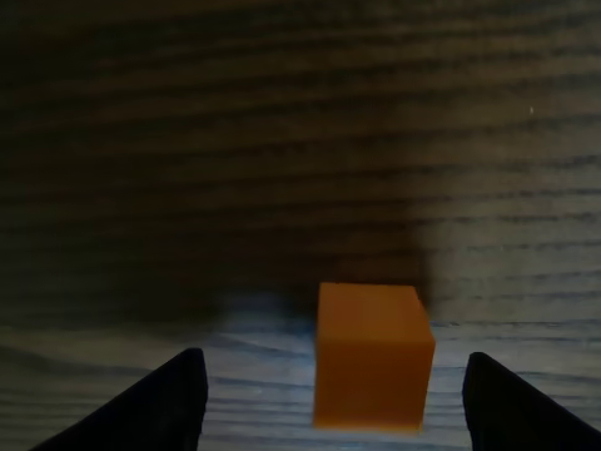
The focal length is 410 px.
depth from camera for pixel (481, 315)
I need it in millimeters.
approx. 108 millimeters

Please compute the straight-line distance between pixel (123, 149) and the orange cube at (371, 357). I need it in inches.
approx. 3.0 inches

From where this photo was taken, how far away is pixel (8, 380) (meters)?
approx. 0.126 meters

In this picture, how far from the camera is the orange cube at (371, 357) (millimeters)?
approx. 84 millimeters

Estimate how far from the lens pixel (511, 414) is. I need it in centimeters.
approx. 6.6 centimeters

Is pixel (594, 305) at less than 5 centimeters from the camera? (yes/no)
no

